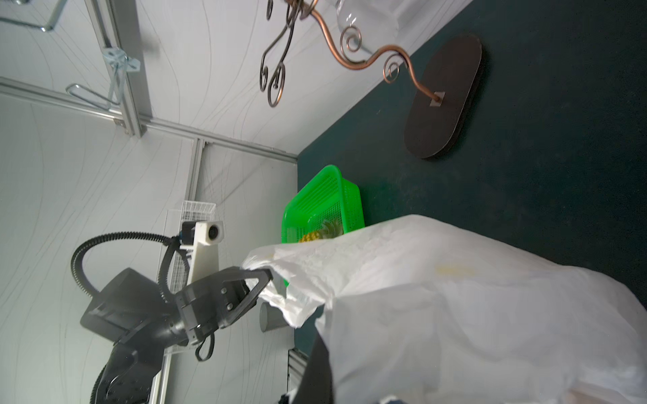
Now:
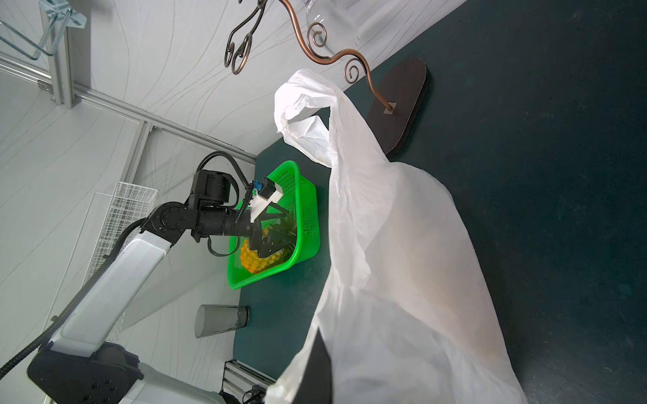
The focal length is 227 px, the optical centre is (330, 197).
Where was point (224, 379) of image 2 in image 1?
[289, 365]
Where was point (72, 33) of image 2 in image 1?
[132, 75]
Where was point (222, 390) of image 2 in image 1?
[288, 375]
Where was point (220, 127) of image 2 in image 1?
[262, 133]
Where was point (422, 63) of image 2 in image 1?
[475, 41]
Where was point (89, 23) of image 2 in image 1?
[143, 64]
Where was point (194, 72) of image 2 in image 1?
[233, 88]
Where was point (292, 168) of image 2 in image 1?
[333, 172]
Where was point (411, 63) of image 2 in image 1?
[462, 41]
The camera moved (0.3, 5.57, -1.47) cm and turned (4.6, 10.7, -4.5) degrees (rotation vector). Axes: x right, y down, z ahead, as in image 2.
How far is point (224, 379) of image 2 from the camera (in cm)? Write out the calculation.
Match in image 1: (289, 365)
Lens distortion: small, but non-square pixels can throw off triangulation
Depth by eye ≈ 74.8 cm
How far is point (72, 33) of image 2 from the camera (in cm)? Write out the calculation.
Match in image 1: (132, 75)
Lens distortion: small, but non-square pixels can throw off triangulation
Depth by eye ≈ 52.5 cm
